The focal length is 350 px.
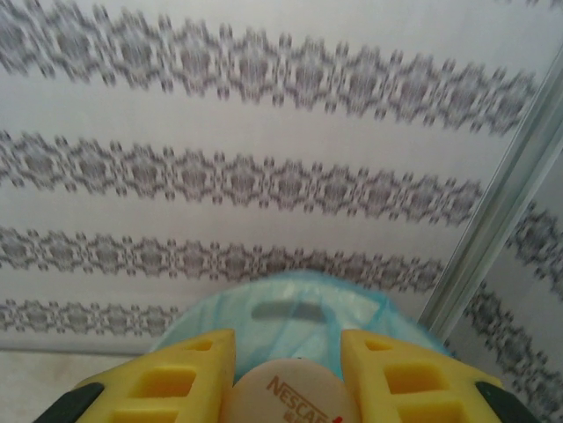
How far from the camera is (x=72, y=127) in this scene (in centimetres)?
38.2

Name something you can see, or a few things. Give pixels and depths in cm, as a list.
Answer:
- Nescafe bottle (290, 397): 7.7 cm

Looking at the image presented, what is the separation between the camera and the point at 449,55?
1.200 feet

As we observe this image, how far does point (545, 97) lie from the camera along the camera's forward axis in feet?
1.269

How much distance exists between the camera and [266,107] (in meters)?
0.385

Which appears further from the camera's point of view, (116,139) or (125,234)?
(125,234)

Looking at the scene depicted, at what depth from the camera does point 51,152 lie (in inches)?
15.60

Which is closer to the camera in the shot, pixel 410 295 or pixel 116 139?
pixel 116 139

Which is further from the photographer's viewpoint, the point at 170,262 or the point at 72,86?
the point at 170,262

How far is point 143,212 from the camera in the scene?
1.468 ft

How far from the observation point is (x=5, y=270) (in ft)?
1.580

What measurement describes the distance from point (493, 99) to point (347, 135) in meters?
0.170

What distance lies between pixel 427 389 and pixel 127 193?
427 millimetres

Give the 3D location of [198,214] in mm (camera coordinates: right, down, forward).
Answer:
(-109, -1, 455)

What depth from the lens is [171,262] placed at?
0.495 m

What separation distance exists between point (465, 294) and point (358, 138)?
30.0 cm

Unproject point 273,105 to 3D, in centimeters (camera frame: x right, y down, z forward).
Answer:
(-1.0, -12.2, 38.4)

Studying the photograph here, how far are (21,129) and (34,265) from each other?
0.663 feet
